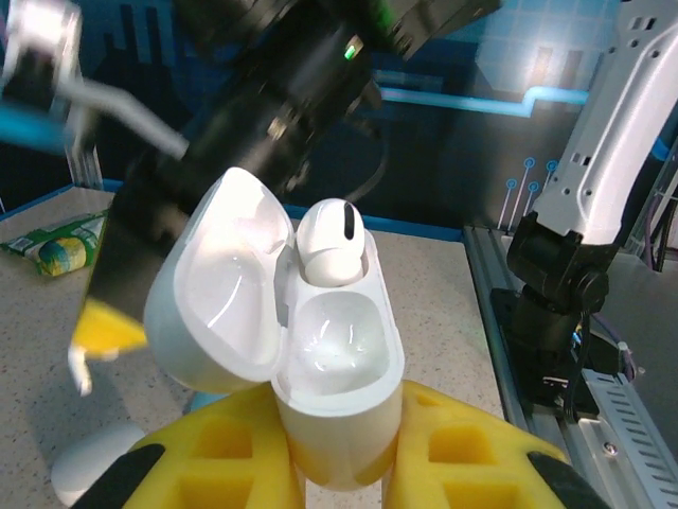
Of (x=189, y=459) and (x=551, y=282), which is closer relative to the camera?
(x=189, y=459)

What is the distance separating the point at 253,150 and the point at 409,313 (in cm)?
35.4

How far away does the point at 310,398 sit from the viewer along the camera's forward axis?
5.8cm

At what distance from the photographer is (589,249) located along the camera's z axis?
1.187ft

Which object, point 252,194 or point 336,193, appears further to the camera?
point 336,193

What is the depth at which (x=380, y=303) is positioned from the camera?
2.88 inches

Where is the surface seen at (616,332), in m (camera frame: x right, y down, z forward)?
(0.339, 0.096, 0.500)

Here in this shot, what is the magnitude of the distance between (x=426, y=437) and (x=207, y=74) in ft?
2.451

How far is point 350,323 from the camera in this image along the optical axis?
71 mm

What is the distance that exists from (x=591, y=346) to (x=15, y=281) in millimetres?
689

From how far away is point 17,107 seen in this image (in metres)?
0.155

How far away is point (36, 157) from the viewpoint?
70.3 cm

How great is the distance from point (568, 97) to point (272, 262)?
0.696 meters

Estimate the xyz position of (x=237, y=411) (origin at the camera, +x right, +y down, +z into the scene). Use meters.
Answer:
(-0.018, 0.027, 0.071)

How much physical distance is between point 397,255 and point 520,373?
0.263 metres

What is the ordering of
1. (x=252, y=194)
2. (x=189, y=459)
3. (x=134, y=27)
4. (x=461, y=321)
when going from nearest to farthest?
(x=189, y=459) < (x=252, y=194) < (x=461, y=321) < (x=134, y=27)

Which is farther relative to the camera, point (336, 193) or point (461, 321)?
point (336, 193)

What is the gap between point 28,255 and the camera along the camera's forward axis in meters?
0.506

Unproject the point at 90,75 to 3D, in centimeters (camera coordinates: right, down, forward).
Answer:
(-43.9, -31.4, 72.1)

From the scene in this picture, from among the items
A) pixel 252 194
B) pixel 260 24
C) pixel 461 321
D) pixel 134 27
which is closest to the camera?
pixel 252 194

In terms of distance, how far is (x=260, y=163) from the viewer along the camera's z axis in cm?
19.4

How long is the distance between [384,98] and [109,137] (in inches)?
20.41

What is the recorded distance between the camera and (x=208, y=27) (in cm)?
18.0
